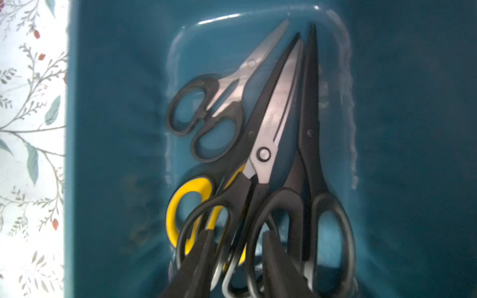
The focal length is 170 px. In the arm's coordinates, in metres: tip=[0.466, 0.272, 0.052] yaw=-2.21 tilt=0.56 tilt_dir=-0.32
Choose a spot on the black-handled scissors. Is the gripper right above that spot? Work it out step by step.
Black-handled scissors: at (242, 198)
Where the gripper would land: (243, 226)
Offset right in the picture ~ -0.001 m
Offset up in the picture ~ 0.018 m
Picture right, in the arm's axes = (cos(yaw), sin(yaw)) = (cos(-2.21), sin(-2.21)) = (-0.597, -0.803)
Picture up, in the arm's axes = (-sin(yaw), cos(yaw)) = (0.803, -0.597)
Move = offset right * picture right + offset up * picture up = -0.001 * (-0.597, -0.803) + 0.018 * (0.803, -0.597) = (0.015, -0.010) m
Target = tip + move = (0.466, 0.272) + (0.015, -0.010) = (0.481, 0.262) m
Length of the move = sqrt(0.015**2 + (-0.010)**2) = 0.018 m
Lined up (within 0.02 m)? 0.018 < 0.02, so yes
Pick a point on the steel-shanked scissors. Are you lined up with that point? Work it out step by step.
Steel-shanked scissors: at (214, 87)
Where the gripper would land: (243, 226)
Offset right in the picture ~ -0.023 m
Offset up in the picture ~ 0.095 m
Picture right, in the arm's axes = (cos(yaw), sin(yaw)) = (cos(-2.21), sin(-2.21)) = (-0.597, -0.803)
Picture up, in the arm's axes = (-sin(yaw), cos(yaw)) = (0.803, -0.597)
Move = offset right * picture right + offset up * picture up = -0.023 * (-0.597, -0.803) + 0.095 * (0.803, -0.597) = (0.090, -0.038) m
Target = tip + move = (0.466, 0.272) + (0.090, -0.038) = (0.556, 0.234) m
Length of the move = sqrt(0.090**2 + (-0.038)**2) = 0.098 m
Lined up (within 0.02 m)? 0.098 >= 0.02, so no
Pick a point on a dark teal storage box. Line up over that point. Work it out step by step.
Dark teal storage box: at (146, 66)
Where the gripper would land: (243, 226)
Offset right in the picture ~ -0.074 m
Offset up in the picture ~ 0.110 m
Picture right, in the arm's axes = (cos(yaw), sin(yaw)) = (cos(-2.21), sin(-2.21)) = (-0.597, -0.803)
Picture up, in the arm's axes = (-sin(yaw), cos(yaw)) = (0.803, -0.597)
Move = offset right * picture right + offset up * picture up = -0.074 * (-0.597, -0.803) + 0.110 * (0.803, -0.597) = (0.133, -0.006) m
Target = tip + move = (0.466, 0.272) + (0.133, -0.006) = (0.599, 0.266) m
Length of the move = sqrt(0.133**2 + (-0.006)**2) = 0.133 m
Already lined up (within 0.02 m)? 0.133 >= 0.02, so no
